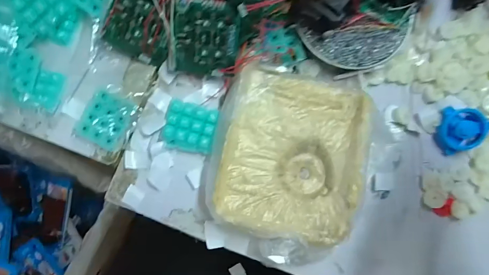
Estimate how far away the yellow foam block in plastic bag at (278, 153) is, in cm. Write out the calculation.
Edge pixels: (310, 77), (265, 263)
True size ≈ 21.2 cm
Apparent size = √((310 − 265)² + (263 − 77)²) = 191 px
Focal length ≈ 320 px
Distance from the camera = focal length × true size ÷ apparent size = 320 × 21.2 ÷ 191 = 35.5 cm
